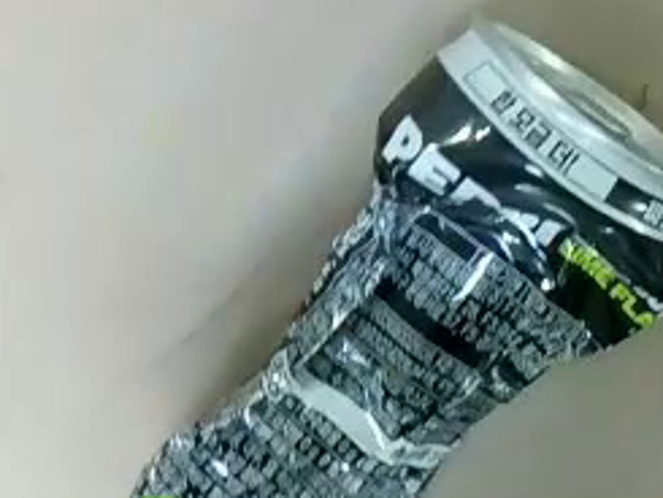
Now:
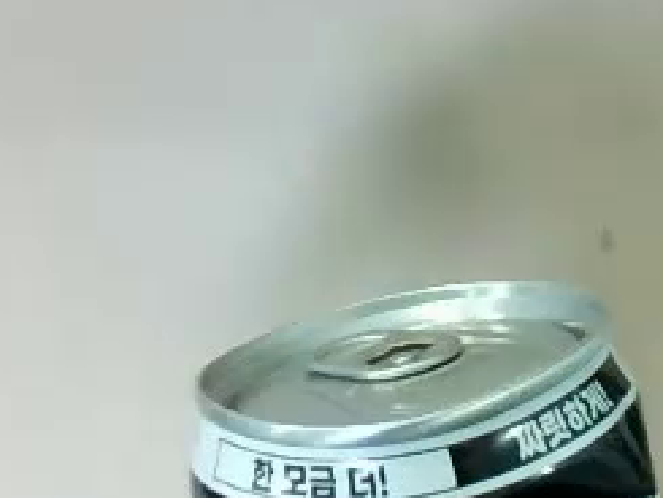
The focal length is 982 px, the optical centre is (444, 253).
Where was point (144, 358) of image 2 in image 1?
[43, 86]
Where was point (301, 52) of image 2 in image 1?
out of view
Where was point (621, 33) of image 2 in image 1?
out of view
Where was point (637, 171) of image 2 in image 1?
out of view
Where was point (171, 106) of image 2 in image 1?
out of view
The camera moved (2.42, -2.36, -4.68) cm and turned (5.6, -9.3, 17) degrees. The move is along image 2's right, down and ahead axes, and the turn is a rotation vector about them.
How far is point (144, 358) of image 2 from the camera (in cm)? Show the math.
In image 1: (43, 86)
Lens distortion: too large to triangulate
Estimated depth ~ 26.5 cm
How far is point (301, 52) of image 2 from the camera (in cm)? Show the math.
In image 1: out of view, so can't triangulate
Estimated depth ~ 23.5 cm
